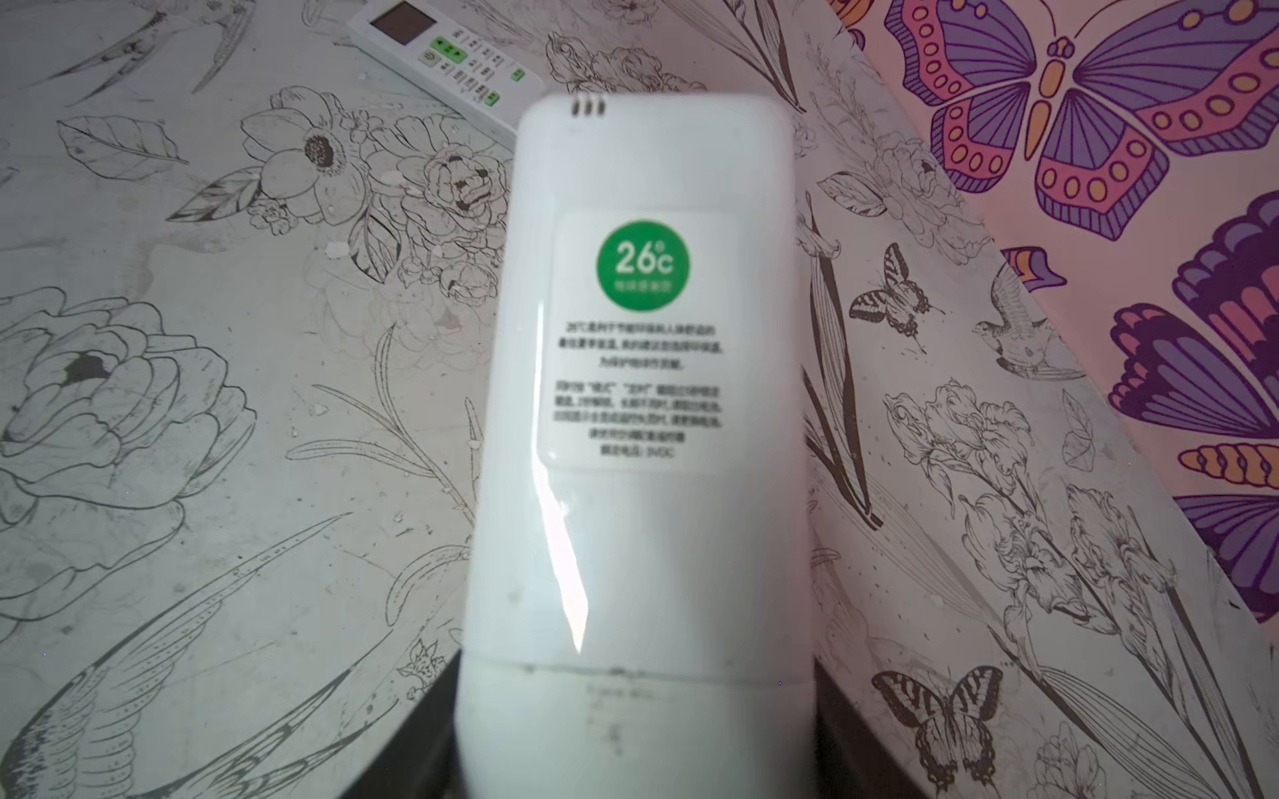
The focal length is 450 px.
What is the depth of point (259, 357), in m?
0.222
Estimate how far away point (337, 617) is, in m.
0.195
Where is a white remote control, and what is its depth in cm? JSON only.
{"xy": [402, 31], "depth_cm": 29.7}
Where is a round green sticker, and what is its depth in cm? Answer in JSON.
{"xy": [641, 264], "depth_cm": 7.6}
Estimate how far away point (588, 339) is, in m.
0.074
